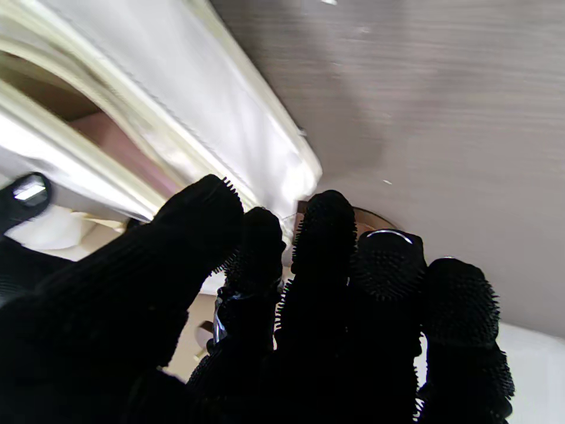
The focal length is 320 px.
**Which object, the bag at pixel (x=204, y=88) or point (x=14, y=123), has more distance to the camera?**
bag at pixel (x=204, y=88)

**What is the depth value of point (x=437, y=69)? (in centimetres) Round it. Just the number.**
16

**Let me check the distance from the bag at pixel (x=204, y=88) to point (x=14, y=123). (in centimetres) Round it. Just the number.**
8

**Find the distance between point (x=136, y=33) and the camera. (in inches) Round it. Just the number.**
6

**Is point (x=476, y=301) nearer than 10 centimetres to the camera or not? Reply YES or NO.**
YES

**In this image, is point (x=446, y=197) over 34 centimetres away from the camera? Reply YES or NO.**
NO

